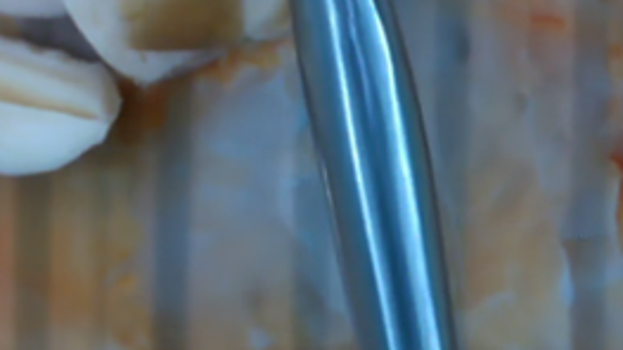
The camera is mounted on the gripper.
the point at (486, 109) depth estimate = 30.5 cm
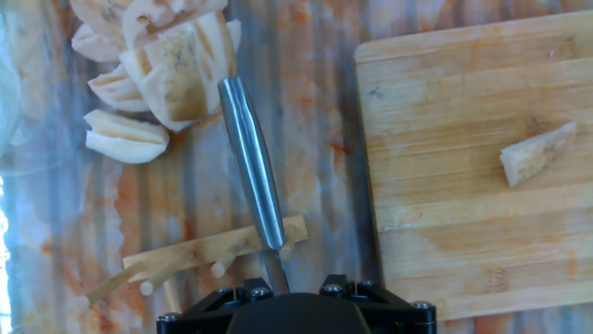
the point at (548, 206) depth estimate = 34.2 cm
